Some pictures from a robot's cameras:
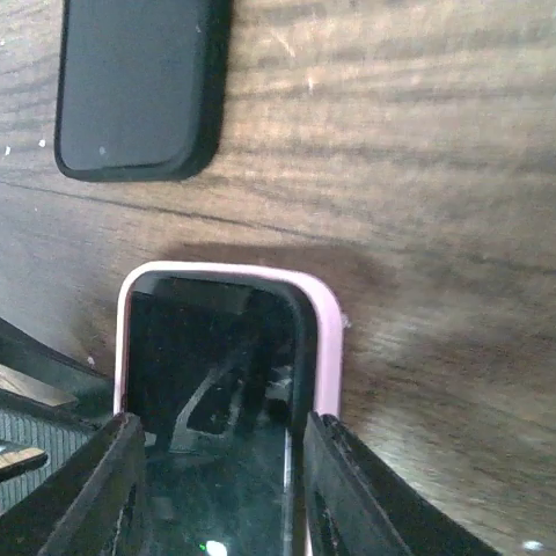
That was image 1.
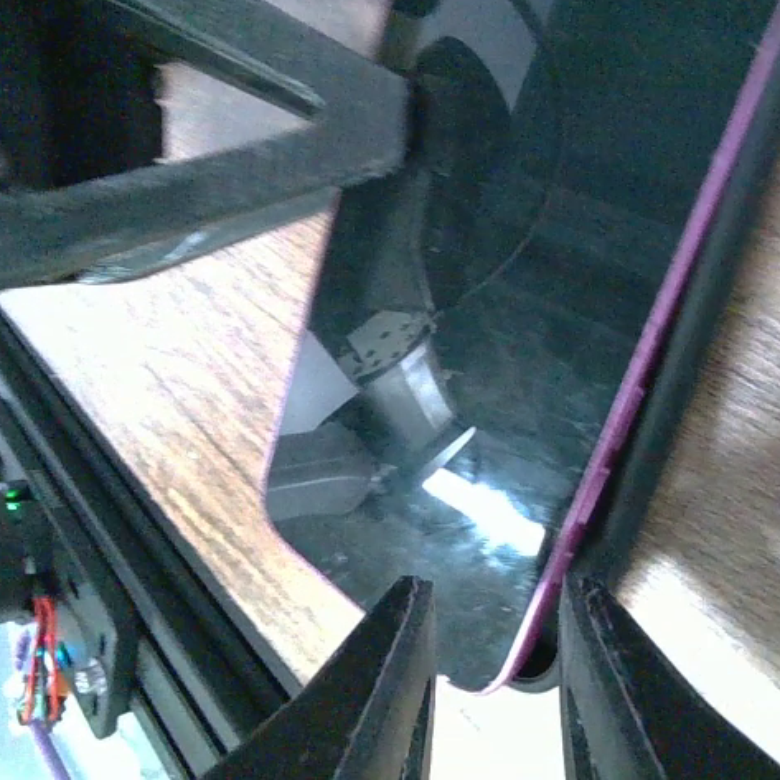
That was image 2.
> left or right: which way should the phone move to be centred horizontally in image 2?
left
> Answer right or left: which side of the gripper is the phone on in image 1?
left
